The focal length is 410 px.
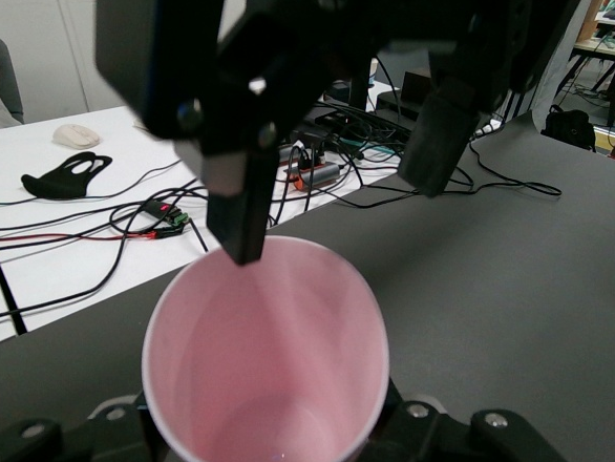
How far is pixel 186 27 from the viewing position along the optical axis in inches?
3.64

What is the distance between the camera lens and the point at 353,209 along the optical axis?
2.346 ft

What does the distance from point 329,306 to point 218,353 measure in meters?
0.04

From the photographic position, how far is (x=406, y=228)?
0.68m

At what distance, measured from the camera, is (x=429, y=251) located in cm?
62.9

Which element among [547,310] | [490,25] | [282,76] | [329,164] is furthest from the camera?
[329,164]

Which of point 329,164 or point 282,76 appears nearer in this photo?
point 282,76

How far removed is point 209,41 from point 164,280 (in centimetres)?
49.8

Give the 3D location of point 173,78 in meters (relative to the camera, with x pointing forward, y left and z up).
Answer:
(0.096, 0.032, 0.036)

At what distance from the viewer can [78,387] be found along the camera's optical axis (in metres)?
0.41

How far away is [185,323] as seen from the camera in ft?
0.40

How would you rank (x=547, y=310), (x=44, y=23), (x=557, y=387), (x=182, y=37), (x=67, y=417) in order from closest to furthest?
(x=182, y=37) < (x=67, y=417) < (x=557, y=387) < (x=547, y=310) < (x=44, y=23)

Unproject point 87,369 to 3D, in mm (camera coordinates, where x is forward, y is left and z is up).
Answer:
(429, 236, -148)

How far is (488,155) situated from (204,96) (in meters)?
0.95

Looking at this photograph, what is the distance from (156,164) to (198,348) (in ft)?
2.53

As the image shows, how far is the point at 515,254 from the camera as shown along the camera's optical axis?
0.64 m

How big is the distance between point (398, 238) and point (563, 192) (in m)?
0.41

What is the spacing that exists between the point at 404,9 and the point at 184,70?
6.8cm

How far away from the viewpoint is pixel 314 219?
68.3 centimetres

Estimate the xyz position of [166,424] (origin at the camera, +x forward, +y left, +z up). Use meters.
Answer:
(0.104, 0.037, -0.051)

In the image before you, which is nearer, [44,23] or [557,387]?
[557,387]

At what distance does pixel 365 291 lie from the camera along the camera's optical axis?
0.12 metres
